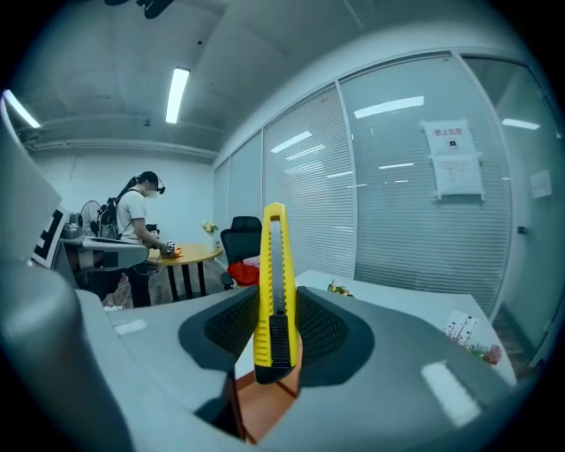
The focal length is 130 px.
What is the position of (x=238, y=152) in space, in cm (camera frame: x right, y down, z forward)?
(-72.1, -122.4, 210.9)

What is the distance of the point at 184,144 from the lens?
2.644 m

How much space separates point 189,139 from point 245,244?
10.922 ft

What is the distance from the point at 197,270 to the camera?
2447mm

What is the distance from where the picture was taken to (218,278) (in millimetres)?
2261

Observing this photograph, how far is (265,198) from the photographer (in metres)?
1.582

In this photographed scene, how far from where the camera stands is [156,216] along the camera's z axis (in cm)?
237.2

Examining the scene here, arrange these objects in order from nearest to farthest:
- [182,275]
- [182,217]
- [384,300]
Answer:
[384,300] → [182,275] → [182,217]

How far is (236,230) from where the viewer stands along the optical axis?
4.423ft

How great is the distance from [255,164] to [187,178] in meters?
2.255

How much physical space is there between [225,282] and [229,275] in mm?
114

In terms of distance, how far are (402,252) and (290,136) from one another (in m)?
1.393

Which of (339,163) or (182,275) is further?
(182,275)

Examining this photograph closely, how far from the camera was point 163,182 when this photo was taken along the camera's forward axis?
8.141ft

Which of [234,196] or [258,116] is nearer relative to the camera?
[258,116]

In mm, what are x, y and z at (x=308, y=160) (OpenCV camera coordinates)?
(251, -559, 1116)

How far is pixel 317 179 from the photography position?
106.6cm
